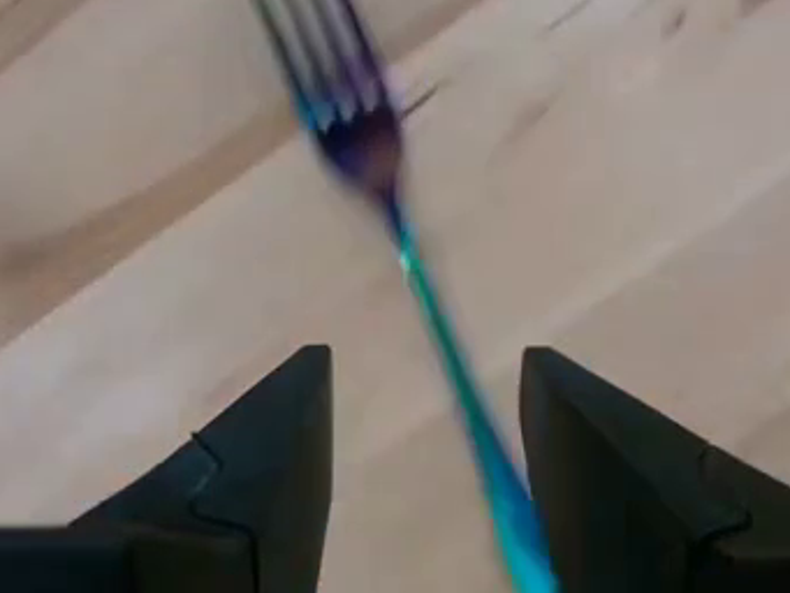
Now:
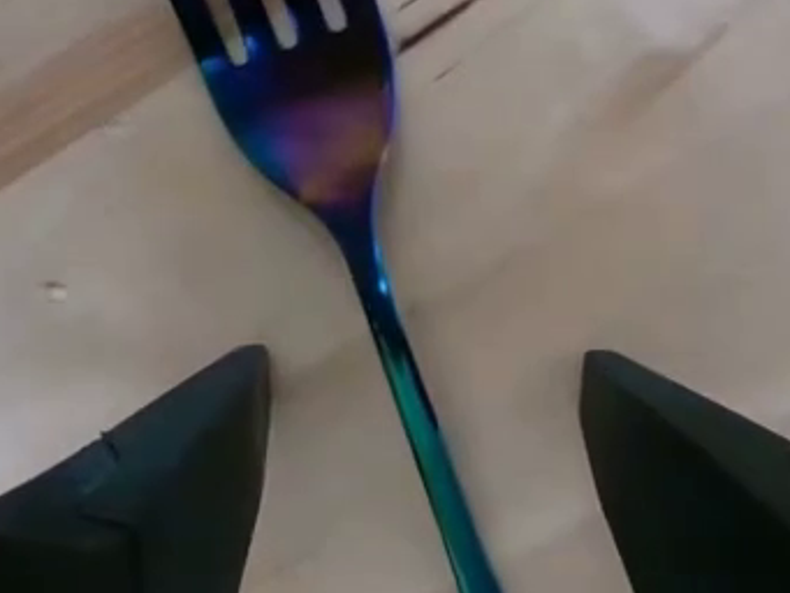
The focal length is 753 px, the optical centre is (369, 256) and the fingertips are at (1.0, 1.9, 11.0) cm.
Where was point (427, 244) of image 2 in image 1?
[427, 214]
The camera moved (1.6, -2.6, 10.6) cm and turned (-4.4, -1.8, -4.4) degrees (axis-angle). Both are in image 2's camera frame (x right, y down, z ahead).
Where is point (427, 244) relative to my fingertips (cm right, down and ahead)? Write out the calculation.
In image 1: (427, 214)
Lens distortion: small
With the camera's turn undone = (427, 214) rotated by (4.4, 1.8, 4.4) degrees = (457, 161)
Shift in y = 161 - 244 = -83 px
Pixels from centre = 161 - 256 = -95 px
Depth = (focal length * move down - pixels from centre * move ahead) / shift = (753 * (-2.6) - (-95) * 10.6) / (-83) = (-1957.8 - (-1007)) / (-83) = -950.8 / (-83) = 11.5 cm
Right of the camera = (x - centre x) * depth / focal length = (427 - 369) * 11.5 / 753 = 0.9 cm
Down from the camera = (y - centre y) * depth / focal length = (244 - 256) * 11.5 / 753 = -0.2 cm
From the fingertips = (right, down, depth) - fingertips = (0.9, -0.2, 11.5) - (1.0, 1.9, 11.0) = (-0.1, -2.1, 0.5) cm
If I closed now, would that point be between the fingertips? no
